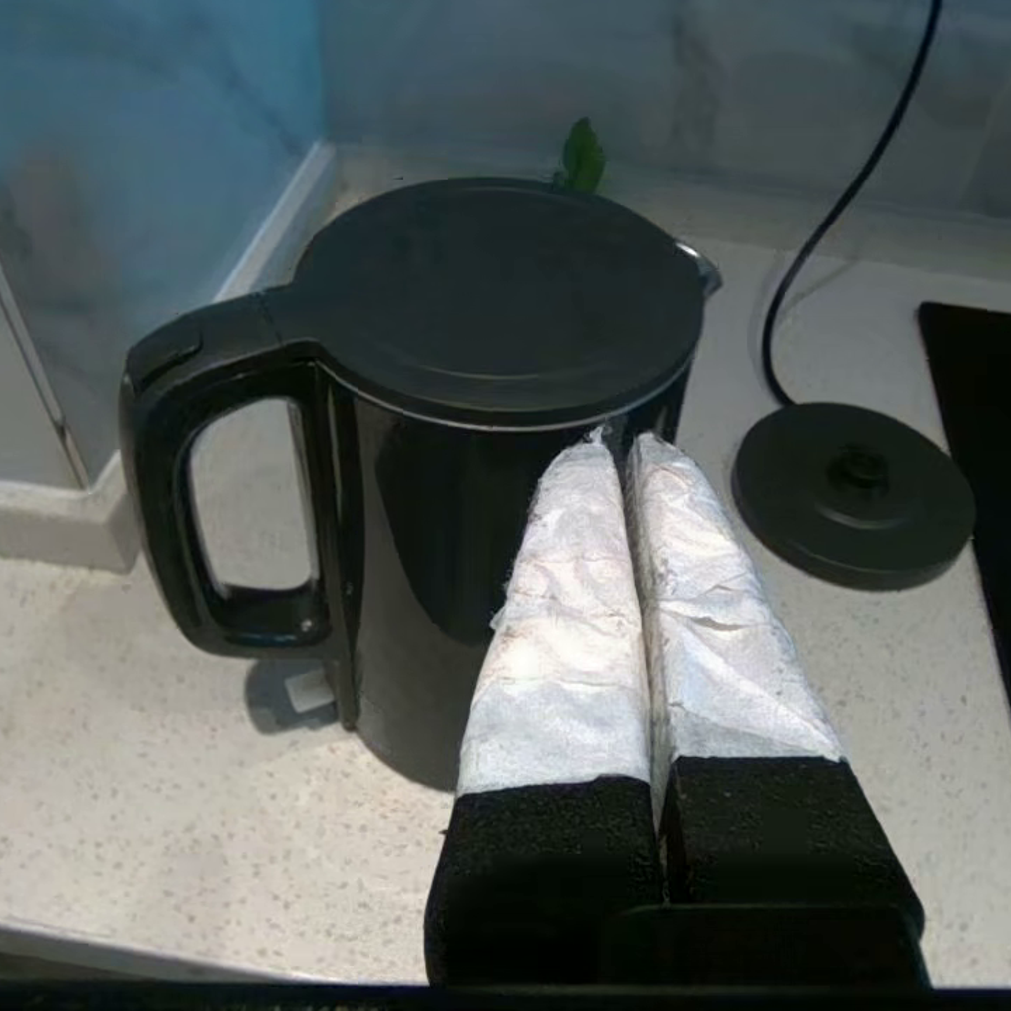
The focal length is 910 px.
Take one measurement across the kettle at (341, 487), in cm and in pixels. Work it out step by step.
Physical size ≈ 20.3 cm
Endpoints: (235, 656), (534, 182)
Size in pixels = √((534 − 235)² + (656 − 182)²) = 560 px
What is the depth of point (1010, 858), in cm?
39.7
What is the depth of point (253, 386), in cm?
25.5
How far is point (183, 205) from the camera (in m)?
0.518
